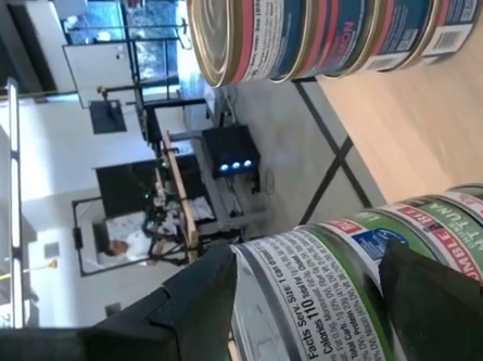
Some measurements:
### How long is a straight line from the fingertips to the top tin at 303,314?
Approx. 1.6 cm

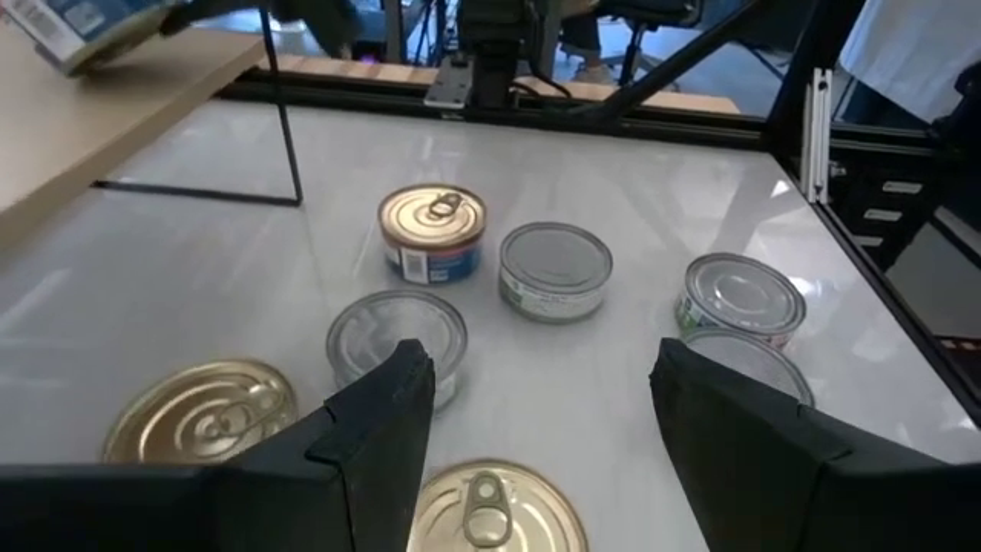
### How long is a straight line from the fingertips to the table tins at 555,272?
Approx. 26.3 cm

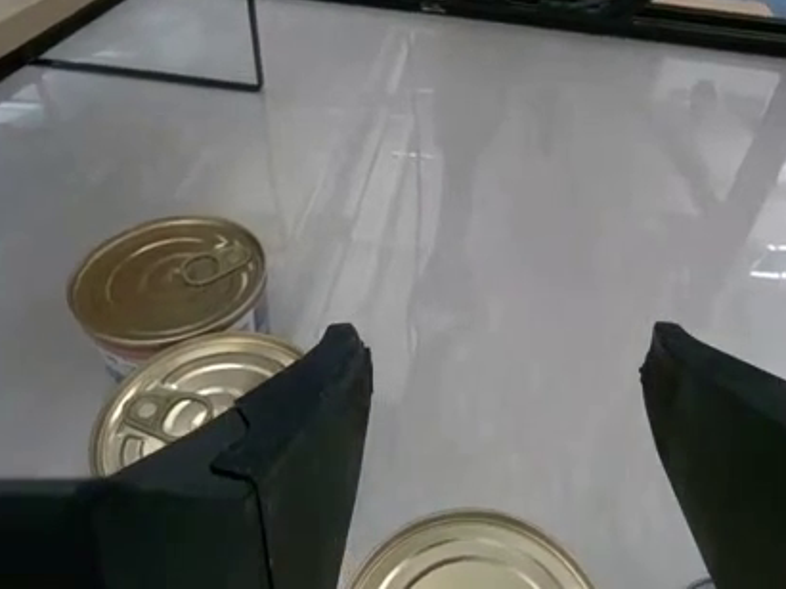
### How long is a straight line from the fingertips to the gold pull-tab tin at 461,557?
Approx. 12.3 cm

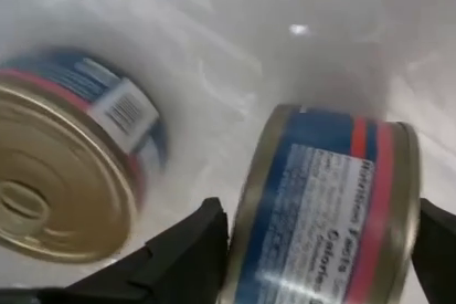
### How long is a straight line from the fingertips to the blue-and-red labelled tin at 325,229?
Approx. 1.8 cm

